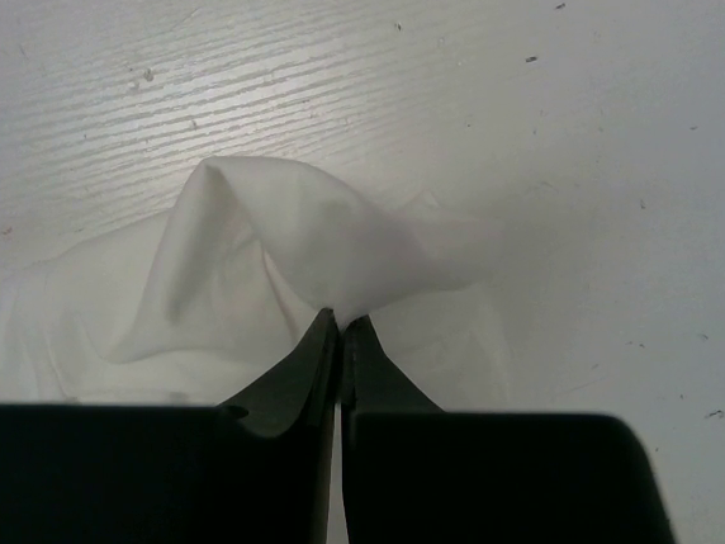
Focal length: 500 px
Q: If I'm looking through this camera, how far away is point x=164, y=249?
A: 17.3cm.
Q: From this vantage point, how far off is point x=307, y=34?
A: 17.6cm.
Q: Is the distance from the camera to point x=439, y=180 smaller than the distance from the camera to point x=50, y=464? Yes or no?
A: No.
Q: From the camera, how far is point x=12, y=258?
A: 17.7cm.
Q: For this image, determine the depth of point x=50, y=118.
A: 17.1cm.
Q: Point x=123, y=123 — depth?
A: 17.4cm.
